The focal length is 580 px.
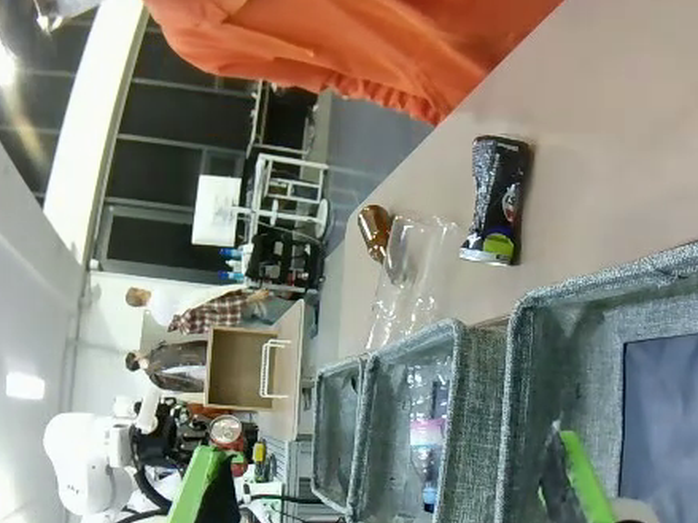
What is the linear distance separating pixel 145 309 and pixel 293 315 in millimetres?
3345

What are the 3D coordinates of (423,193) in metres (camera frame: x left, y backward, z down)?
(-0.110, -0.846, -0.102)

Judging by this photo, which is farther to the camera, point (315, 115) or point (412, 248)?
point (315, 115)

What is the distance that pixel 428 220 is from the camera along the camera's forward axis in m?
0.806

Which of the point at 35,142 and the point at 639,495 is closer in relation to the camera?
the point at 639,495

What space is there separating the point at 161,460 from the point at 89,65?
5698 mm

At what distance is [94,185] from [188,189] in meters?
0.971

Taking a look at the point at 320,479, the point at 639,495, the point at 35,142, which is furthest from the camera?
the point at 35,142

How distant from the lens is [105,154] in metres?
5.380

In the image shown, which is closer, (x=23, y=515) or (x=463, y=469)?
(x=463, y=469)

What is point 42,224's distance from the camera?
424.1 cm

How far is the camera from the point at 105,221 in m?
5.472

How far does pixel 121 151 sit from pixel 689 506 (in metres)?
6.074

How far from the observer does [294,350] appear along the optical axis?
241.3 cm

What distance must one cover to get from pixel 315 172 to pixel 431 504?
4834 mm

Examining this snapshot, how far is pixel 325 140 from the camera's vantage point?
5550 millimetres

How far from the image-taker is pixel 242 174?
5.715 meters

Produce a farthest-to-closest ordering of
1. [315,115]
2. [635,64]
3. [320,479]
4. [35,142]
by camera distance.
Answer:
1. [315,115]
2. [35,142]
3. [320,479]
4. [635,64]

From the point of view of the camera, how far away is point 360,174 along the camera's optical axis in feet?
13.969

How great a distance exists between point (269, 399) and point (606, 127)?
8.002 feet

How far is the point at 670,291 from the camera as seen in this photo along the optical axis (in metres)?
0.333

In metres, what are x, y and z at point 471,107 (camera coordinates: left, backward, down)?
(-0.155, -0.712, -0.199)

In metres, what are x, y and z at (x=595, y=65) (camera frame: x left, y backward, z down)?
(-0.218, -0.464, -0.178)
